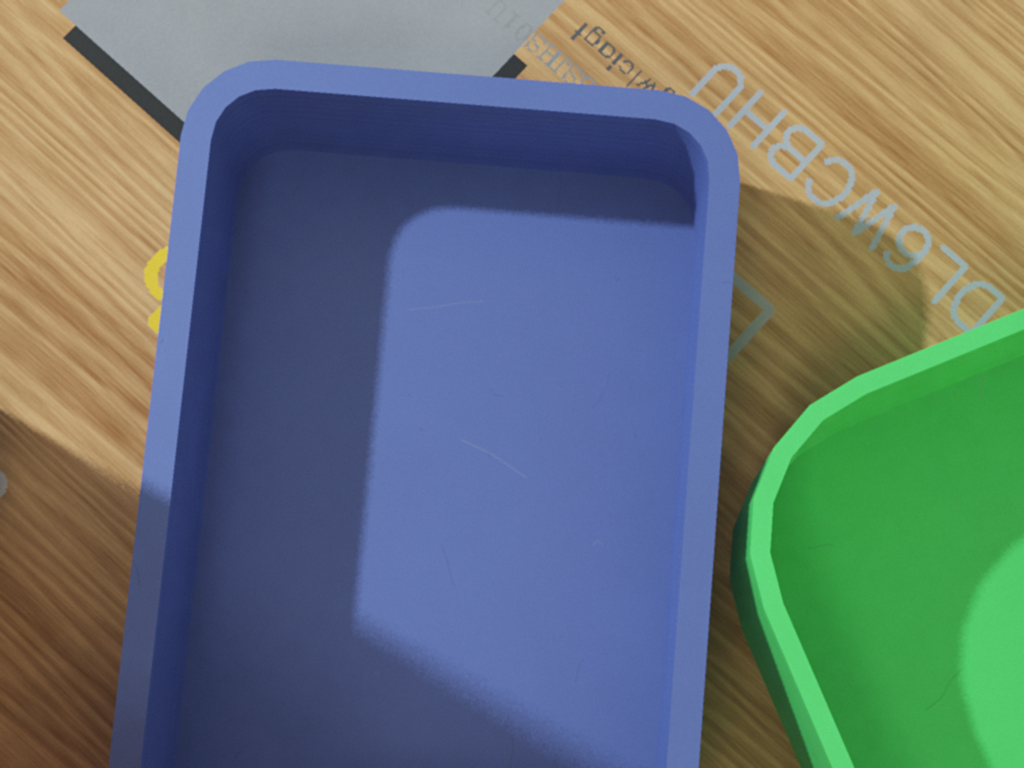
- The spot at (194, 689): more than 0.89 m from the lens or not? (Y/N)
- N
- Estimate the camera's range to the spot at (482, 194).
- 0.518 m
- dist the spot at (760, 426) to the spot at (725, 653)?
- 0.049 m
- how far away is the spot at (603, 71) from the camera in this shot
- 0.526 m
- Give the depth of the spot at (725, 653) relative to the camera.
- 0.503 m
